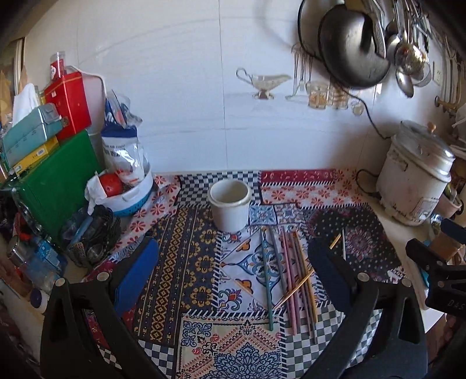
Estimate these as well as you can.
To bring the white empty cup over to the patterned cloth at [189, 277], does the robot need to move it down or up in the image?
Down

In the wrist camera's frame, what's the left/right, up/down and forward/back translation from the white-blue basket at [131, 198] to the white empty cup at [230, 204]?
Right: 9.6 inches, then down: 0.3 inches, then back: 1.0 inches

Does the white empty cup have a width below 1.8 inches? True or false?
False

